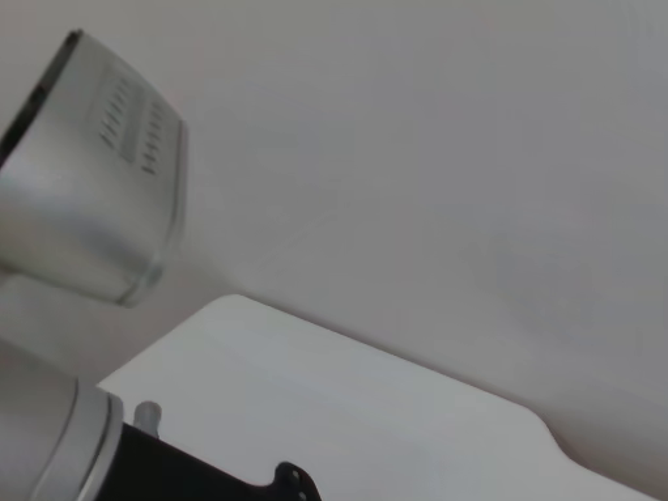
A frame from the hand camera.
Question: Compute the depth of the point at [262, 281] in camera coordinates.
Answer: 70.6 cm, roughly.

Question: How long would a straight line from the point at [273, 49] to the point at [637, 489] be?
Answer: They're about 34.7 cm apart.

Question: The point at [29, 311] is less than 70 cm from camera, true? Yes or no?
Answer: no

